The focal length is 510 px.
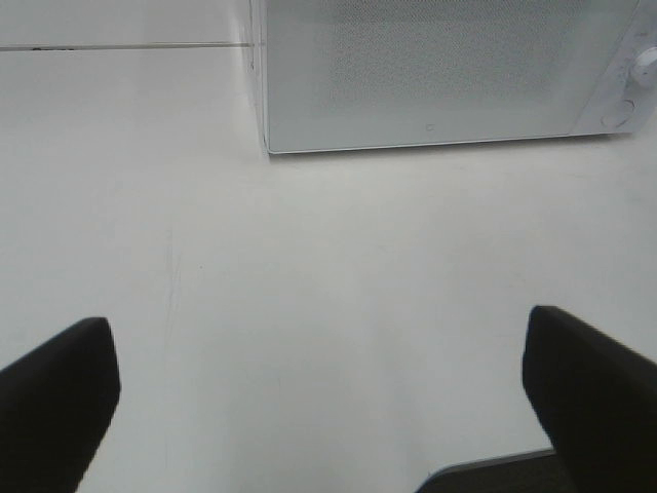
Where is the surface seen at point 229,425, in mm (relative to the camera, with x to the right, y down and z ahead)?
(-66, 136, 345)

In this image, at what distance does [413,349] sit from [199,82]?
15.94 inches

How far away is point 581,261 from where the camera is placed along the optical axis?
450 millimetres

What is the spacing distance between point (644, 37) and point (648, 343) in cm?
27.0

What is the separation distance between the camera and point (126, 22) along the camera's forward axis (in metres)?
0.689

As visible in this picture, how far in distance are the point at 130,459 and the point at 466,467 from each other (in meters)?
0.216

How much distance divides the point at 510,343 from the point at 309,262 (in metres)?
0.174

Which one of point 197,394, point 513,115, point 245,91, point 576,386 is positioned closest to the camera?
point 576,386

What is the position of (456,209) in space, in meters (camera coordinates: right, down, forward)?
(0.124, -0.014, 0.485)

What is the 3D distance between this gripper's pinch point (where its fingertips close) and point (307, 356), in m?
0.269

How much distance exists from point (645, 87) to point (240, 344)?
0.455 m

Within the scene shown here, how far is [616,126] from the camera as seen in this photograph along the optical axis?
538 mm

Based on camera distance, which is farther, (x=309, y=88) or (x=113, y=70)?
(x=113, y=70)

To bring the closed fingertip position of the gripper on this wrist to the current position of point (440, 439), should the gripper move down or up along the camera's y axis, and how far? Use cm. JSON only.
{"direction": "down", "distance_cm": 11.4}

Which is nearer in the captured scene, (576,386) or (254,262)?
(576,386)

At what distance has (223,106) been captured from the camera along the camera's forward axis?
1.893ft

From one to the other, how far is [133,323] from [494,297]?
28.8 cm

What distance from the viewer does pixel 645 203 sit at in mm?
501

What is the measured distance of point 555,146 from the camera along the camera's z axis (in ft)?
1.815

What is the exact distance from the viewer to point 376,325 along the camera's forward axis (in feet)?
1.314

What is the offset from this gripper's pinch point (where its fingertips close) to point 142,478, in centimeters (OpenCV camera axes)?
(-11.6, 12.8, 20.0)

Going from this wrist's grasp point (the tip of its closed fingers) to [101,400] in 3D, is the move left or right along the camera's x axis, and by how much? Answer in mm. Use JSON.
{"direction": "left", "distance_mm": 49}

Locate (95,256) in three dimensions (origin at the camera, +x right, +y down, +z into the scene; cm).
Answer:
(-19.6, 2.7, 43.3)

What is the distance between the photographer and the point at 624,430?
0.284 feet

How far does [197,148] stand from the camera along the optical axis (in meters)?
0.528

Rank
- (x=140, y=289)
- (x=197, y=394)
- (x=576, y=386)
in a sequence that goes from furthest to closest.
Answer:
(x=140, y=289) → (x=197, y=394) → (x=576, y=386)

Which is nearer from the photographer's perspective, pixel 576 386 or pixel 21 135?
pixel 576 386
